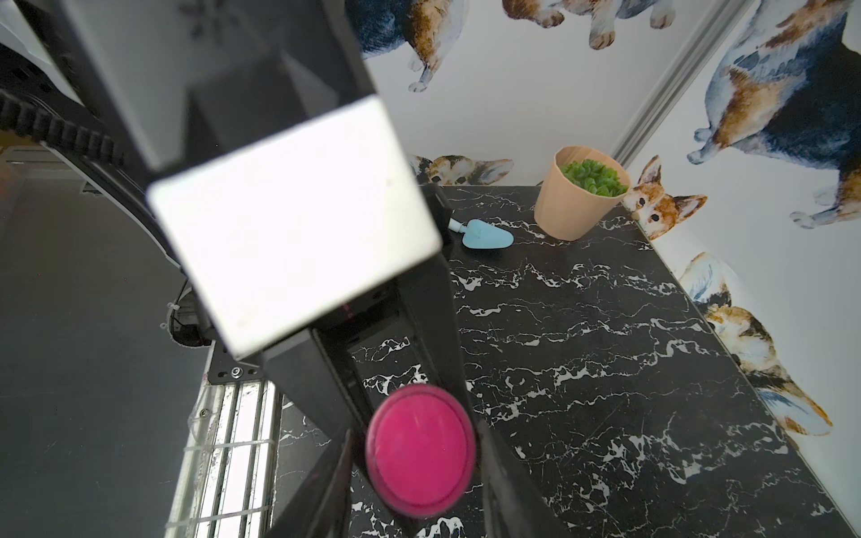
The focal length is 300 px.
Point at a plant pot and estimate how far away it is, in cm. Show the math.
Position in the image: (569, 210)
Opposite edges: (548, 172), (604, 214)
Size in pixels = √((604 - 548)² + (214 - 172)²) = 70 px
True size ≈ 11.4 cm
Distance from the camera = focal length × true size / size in pixels = 300 × 11.4 / 70 = 48.9 cm
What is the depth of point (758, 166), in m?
0.478
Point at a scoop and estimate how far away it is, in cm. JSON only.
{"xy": [482, 236], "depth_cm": 55.1}
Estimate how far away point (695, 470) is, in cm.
39.3
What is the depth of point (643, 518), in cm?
35.6
